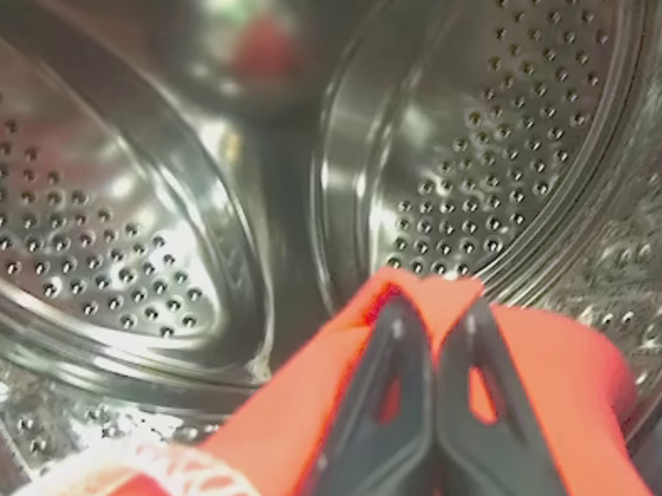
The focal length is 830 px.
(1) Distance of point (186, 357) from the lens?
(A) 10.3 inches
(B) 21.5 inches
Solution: B
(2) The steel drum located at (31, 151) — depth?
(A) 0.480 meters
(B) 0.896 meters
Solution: A
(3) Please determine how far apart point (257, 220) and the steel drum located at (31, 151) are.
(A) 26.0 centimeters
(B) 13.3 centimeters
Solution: B
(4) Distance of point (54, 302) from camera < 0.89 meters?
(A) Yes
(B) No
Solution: A
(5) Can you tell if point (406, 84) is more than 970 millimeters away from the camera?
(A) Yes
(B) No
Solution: B
